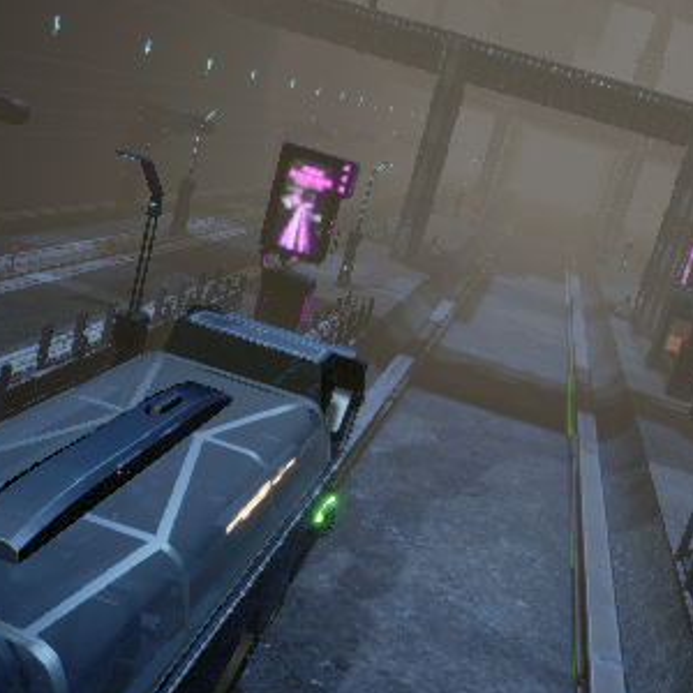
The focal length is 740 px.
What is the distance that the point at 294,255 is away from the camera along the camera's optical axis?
22.7m

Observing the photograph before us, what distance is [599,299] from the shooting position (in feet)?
151

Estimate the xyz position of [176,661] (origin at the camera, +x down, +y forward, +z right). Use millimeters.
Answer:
(2500, 6634, -1285)

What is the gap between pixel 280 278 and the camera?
2287 centimetres

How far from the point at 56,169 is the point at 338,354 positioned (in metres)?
26.0

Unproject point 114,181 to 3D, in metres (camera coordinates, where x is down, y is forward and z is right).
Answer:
(-7.93, 36.61, -10.51)

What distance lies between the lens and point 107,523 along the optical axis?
6.48 m

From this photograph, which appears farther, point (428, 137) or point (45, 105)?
point (428, 137)

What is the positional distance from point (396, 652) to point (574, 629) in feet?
13.0

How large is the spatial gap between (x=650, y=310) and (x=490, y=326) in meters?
10.1

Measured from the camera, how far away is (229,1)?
125 ft

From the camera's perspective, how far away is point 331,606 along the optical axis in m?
14.6

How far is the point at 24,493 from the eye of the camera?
248 inches

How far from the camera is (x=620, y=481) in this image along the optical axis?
21.6 m

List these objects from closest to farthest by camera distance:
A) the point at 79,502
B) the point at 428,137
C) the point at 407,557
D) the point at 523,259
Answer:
the point at 79,502 → the point at 407,557 → the point at 428,137 → the point at 523,259

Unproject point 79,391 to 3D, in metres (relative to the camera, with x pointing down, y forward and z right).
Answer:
(0.88, 18.10, -5.73)

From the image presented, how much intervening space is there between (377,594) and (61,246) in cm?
1873

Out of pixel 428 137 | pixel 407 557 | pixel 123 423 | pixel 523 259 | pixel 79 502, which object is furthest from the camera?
pixel 523 259

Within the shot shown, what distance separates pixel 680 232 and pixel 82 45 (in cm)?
2969

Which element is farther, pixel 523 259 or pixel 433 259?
pixel 523 259

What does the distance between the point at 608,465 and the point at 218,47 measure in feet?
102

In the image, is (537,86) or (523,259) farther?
(523,259)

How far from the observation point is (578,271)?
59.3 m
